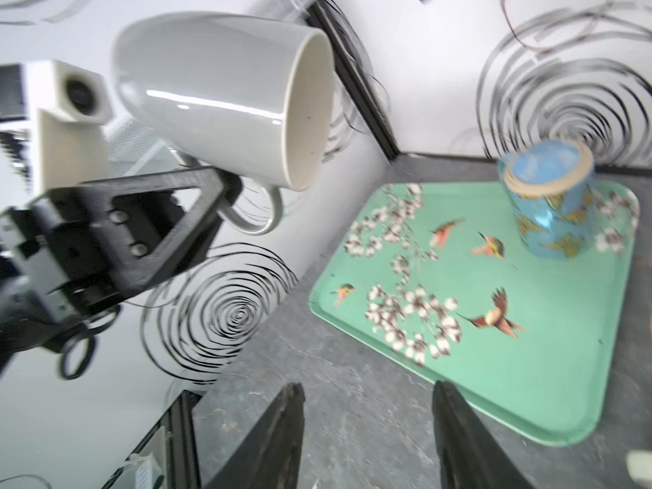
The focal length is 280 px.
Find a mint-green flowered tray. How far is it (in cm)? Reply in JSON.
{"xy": [490, 317], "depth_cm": 35.6}
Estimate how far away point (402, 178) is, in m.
0.658
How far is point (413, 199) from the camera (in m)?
0.582
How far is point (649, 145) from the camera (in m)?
0.374
